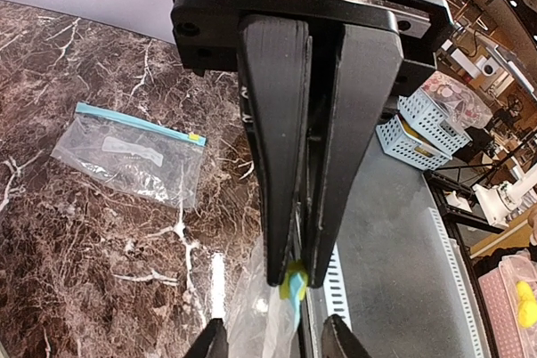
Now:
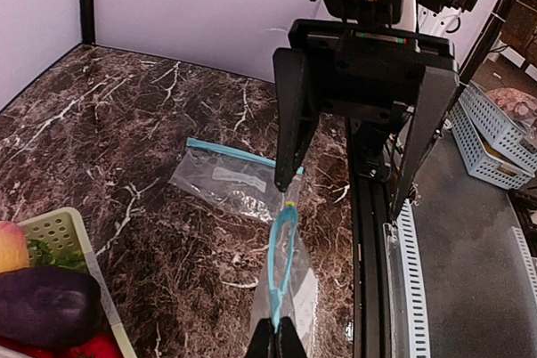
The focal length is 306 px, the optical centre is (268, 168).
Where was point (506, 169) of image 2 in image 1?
[423, 150]
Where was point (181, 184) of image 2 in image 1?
[65, 158]
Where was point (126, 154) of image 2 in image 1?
[9, 122]
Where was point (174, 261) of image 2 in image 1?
[59, 251]
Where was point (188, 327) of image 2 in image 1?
[79, 332]
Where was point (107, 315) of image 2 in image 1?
out of view
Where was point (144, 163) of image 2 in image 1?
[27, 132]
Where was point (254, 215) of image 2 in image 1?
[148, 194]
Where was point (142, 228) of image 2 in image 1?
[22, 212]
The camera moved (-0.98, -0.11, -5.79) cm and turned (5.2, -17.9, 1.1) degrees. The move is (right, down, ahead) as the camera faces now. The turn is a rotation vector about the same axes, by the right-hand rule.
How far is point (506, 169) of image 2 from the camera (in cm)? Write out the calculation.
Match in image 1: (423, 150)
Lens distortion: too large to triangulate
Depth ~ 60.4 cm
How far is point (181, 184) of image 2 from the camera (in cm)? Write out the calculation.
Match in image 1: (65, 158)
Lens distortion: too large to triangulate
Depth ~ 43.8 cm
